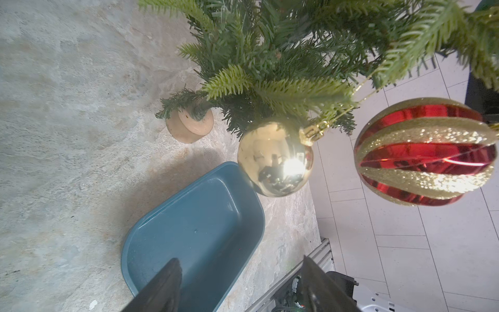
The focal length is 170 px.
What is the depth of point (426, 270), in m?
0.550
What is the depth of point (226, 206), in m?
0.379
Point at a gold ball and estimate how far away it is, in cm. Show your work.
Pixel: (274, 153)
Endpoints: (257, 126), (298, 190)
Size in the image = √((298 − 257)² + (190 − 126)²) = 76 px
Real size ≈ 5.2 cm
Distance from the camera = focal length × real size ÷ size in the image = 170 × 5.2 ÷ 76 = 11.6 cm
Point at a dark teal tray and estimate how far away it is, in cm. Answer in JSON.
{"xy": [205, 228], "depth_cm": 33.2}
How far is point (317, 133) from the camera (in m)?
0.112
